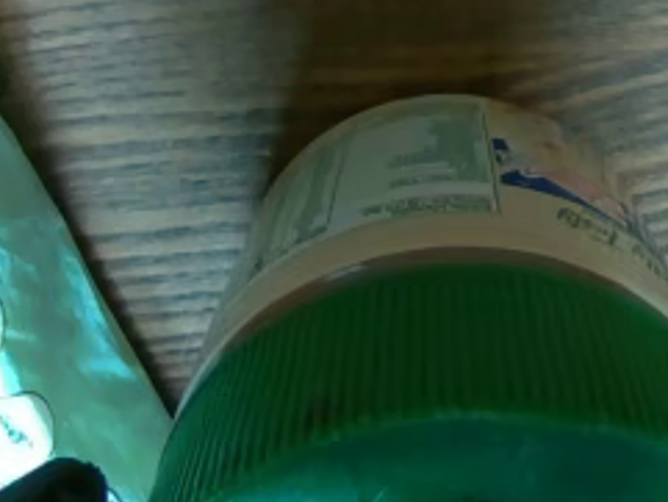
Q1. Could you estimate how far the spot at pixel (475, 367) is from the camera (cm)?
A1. The spot at pixel (475, 367) sits about 7.4 cm away.

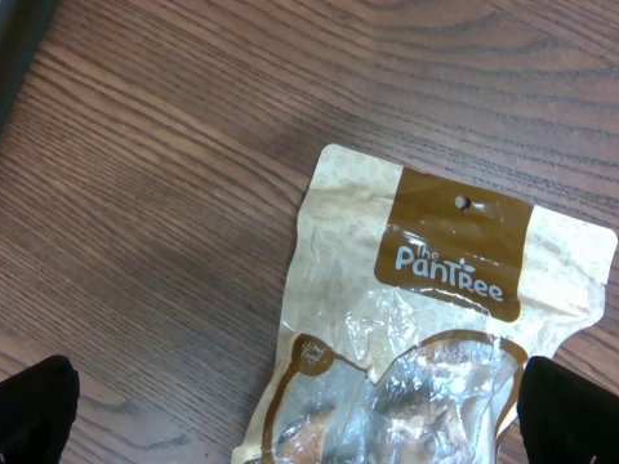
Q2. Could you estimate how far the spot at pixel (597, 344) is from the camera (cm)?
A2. The spot at pixel (597, 344) sits about 22.1 cm away.

